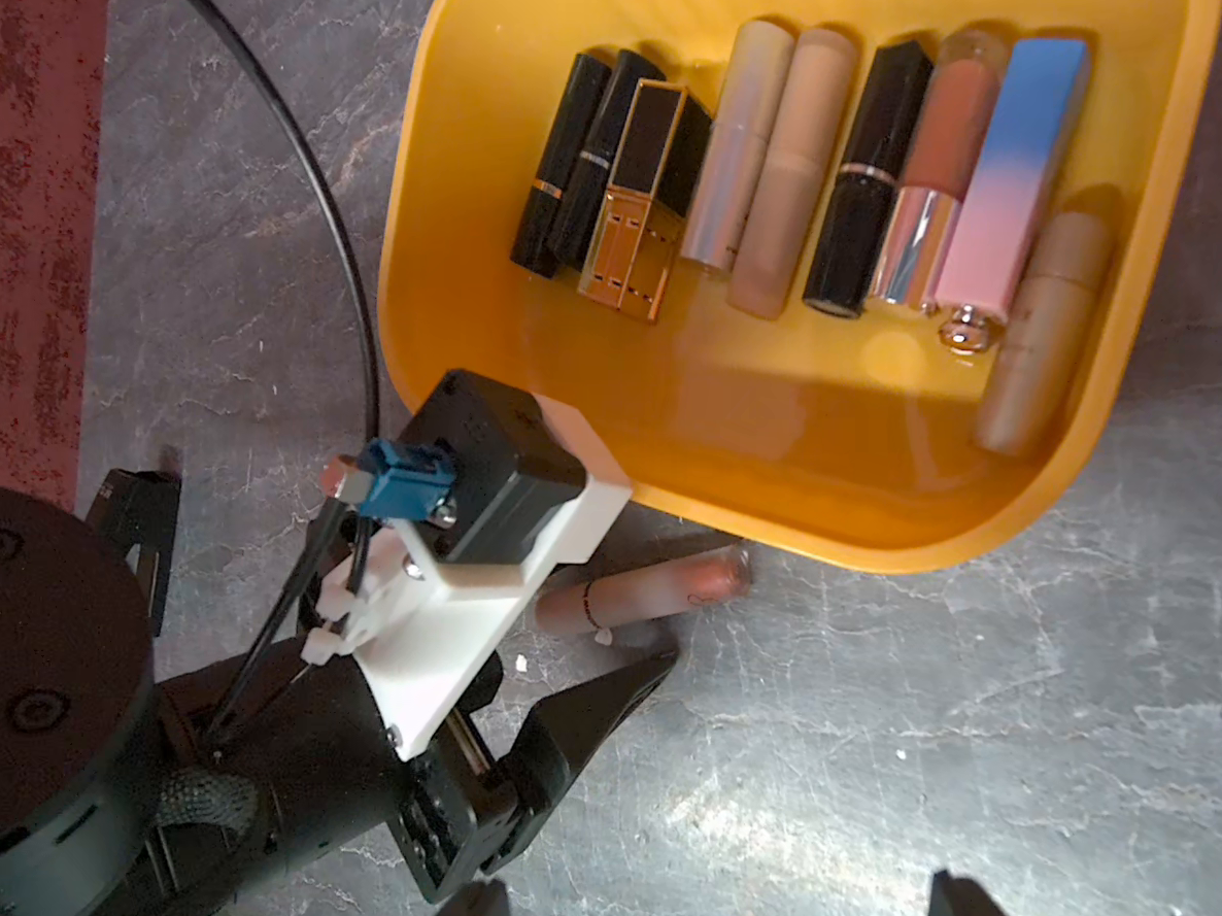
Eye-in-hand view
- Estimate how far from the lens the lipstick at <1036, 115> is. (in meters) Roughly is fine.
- It's roughly 0.19 m from the lens.
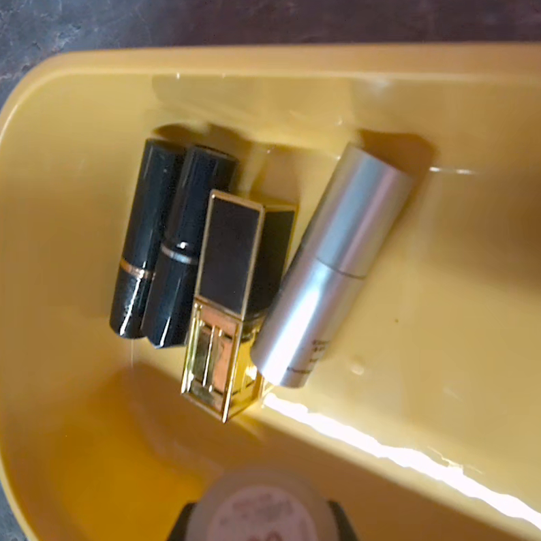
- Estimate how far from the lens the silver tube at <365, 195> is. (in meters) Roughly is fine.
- It's roughly 0.13 m from the lens.
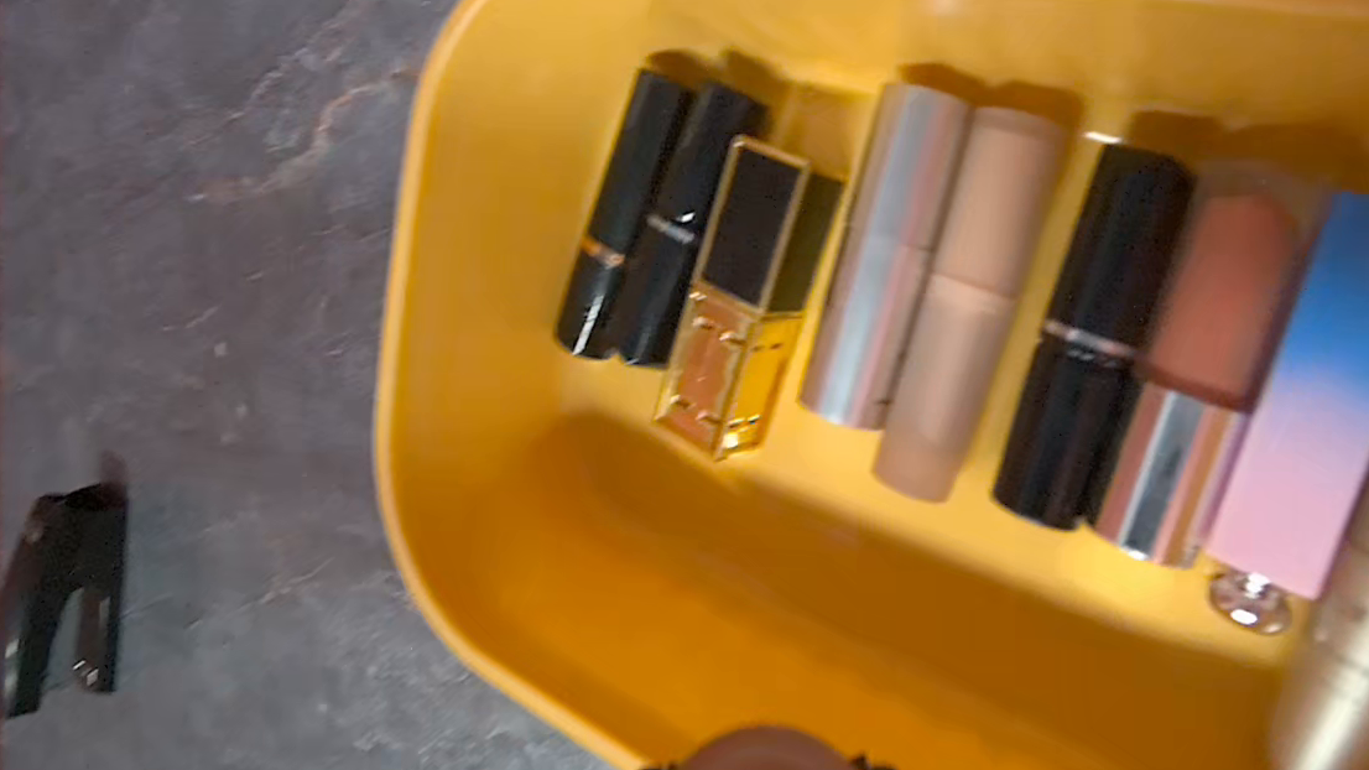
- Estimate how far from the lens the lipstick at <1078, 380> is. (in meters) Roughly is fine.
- It's roughly 0.18 m from the lens.
